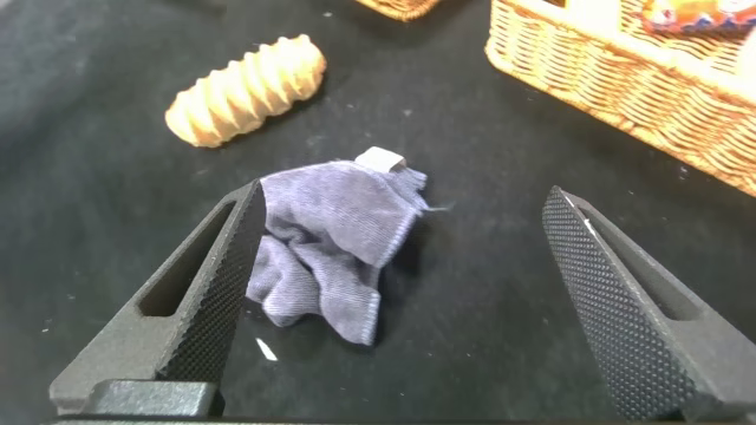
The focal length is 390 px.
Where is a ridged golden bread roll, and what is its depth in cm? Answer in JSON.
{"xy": [248, 92], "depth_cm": 32.2}
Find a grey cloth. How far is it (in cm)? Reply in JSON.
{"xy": [345, 208], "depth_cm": 22.9}
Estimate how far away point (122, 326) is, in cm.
7.7
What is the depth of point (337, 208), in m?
0.229
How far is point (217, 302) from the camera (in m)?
0.092
